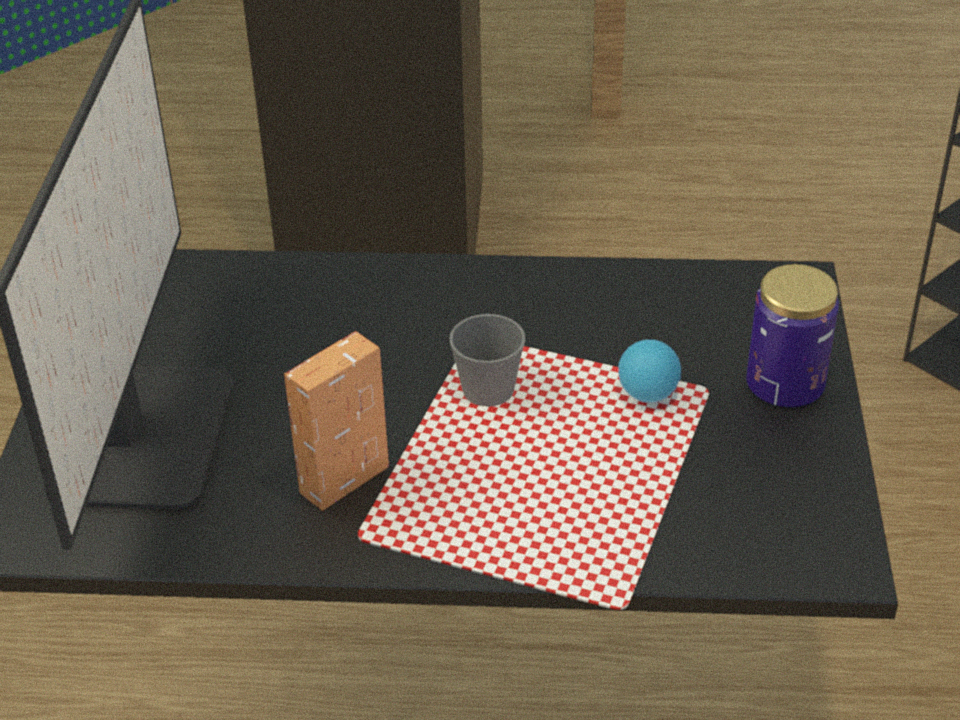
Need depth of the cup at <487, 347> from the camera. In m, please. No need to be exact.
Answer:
1.8
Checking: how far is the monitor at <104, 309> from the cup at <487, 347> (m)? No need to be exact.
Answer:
0.4
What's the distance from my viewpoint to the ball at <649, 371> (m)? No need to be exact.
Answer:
1.7
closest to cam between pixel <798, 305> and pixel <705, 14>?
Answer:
pixel <798, 305>
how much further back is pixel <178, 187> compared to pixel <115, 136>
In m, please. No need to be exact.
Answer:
2.0
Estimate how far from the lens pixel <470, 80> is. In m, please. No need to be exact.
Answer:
3.1
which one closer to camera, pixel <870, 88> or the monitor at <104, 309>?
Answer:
monitor at <104, 309>
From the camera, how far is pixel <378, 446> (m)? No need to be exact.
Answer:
1.7
